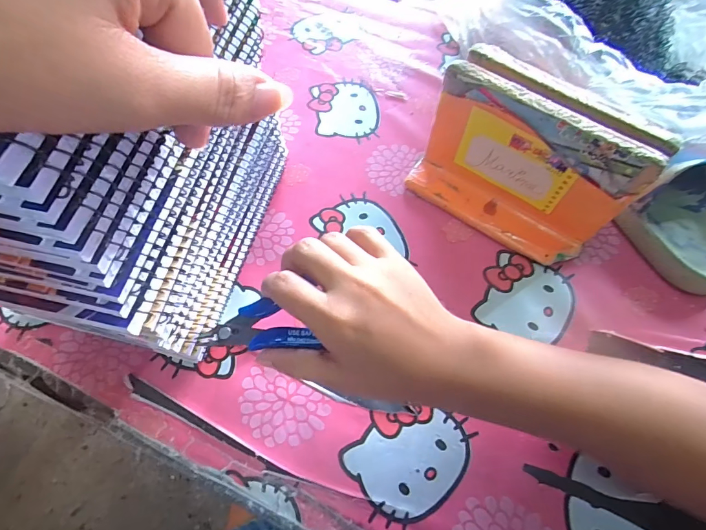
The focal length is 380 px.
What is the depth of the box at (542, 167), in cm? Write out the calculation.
Edges: (445, 72), (658, 178)
Actual size ~ 18.9 cm
Apparent size = sqrt((658 - 445)**2 + (178 - 72)**2) = 238 px
Depth = focal length * actual size / apparent size = 380 * 18.9 / 238 = 30.2 cm
